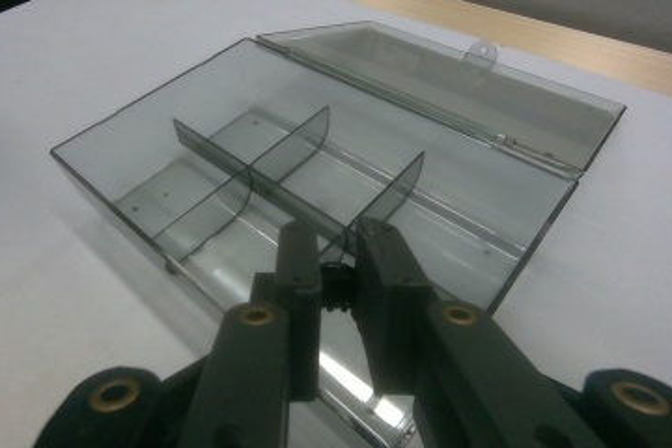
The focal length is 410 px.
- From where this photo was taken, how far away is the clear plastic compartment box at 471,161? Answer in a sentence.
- From the viewpoint of this photo, the clear plastic compartment box at 471,161 is 22.2 cm away.
